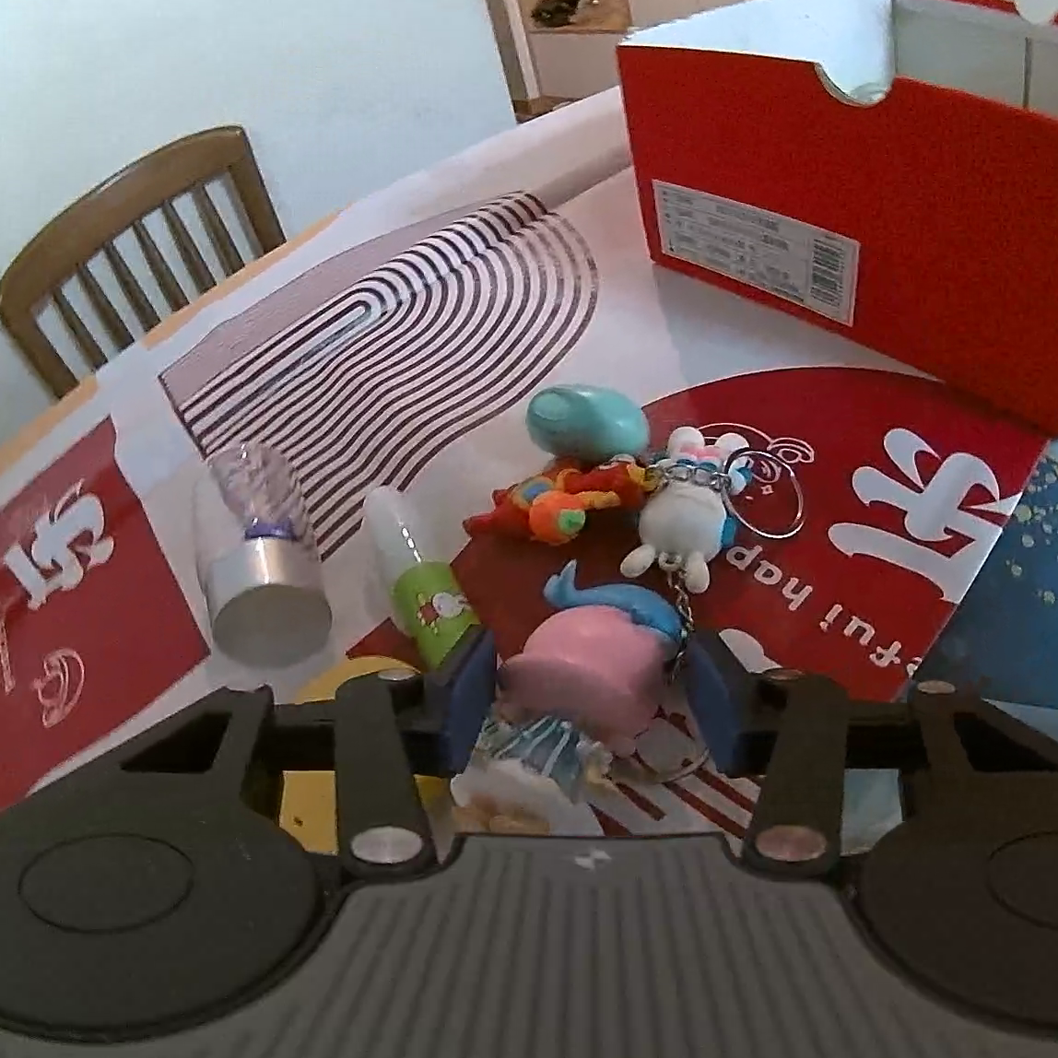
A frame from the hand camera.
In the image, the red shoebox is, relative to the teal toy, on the right.
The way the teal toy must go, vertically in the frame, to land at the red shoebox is up.
